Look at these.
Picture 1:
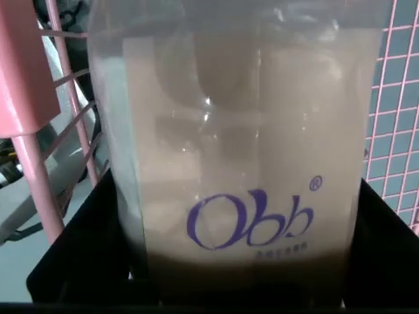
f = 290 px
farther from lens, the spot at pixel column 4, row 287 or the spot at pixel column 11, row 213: the spot at pixel column 4, row 287
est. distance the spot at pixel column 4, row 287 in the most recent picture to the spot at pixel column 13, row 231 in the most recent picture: 233 mm
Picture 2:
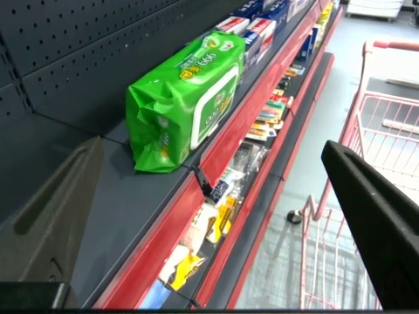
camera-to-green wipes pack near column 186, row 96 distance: 294 mm
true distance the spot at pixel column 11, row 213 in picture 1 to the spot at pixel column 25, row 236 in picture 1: 84 mm
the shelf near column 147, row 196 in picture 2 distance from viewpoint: 322 mm
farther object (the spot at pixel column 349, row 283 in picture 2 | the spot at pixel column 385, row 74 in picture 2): the spot at pixel column 385, row 74 in picture 2
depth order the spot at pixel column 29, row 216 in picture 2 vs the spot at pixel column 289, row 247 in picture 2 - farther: the spot at pixel column 289, row 247 in picture 2
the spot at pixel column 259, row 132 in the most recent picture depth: 1046 mm
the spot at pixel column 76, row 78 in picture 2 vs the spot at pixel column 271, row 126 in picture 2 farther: the spot at pixel column 271, row 126 in picture 2
